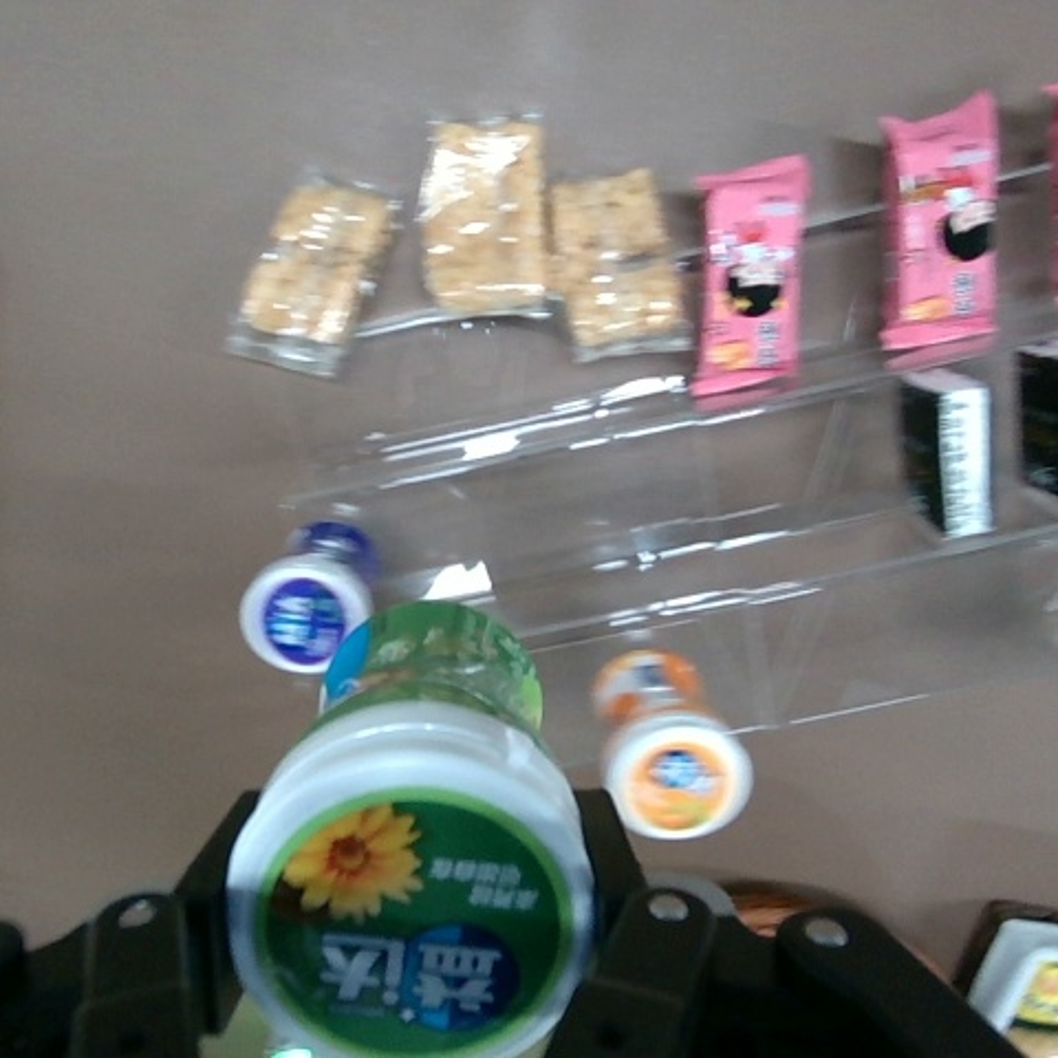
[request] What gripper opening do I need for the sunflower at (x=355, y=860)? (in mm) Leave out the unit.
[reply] 17
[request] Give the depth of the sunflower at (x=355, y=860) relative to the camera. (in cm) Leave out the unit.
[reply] 11.7
